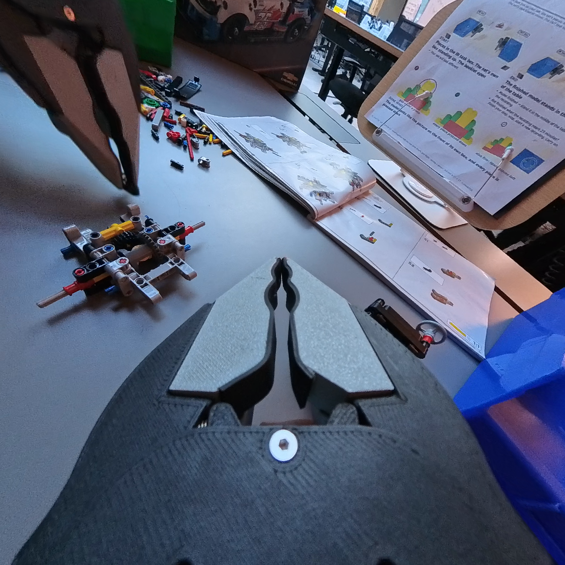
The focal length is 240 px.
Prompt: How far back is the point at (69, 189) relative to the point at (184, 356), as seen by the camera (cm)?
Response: 14.9 cm.

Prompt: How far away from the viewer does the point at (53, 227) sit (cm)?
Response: 19.6 cm.

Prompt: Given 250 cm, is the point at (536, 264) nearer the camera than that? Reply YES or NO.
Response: YES.

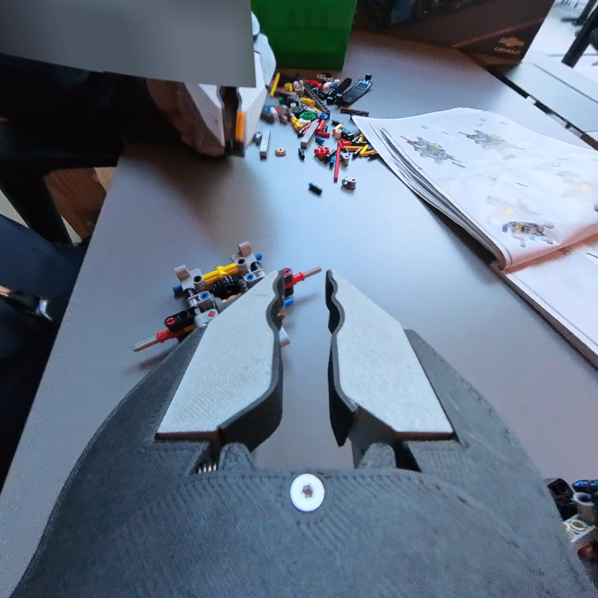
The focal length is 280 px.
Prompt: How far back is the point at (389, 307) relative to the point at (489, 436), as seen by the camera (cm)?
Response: 14.9 cm.

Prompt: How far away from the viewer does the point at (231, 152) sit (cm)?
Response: 18.6 cm.

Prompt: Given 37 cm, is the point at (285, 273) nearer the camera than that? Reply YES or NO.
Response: YES.

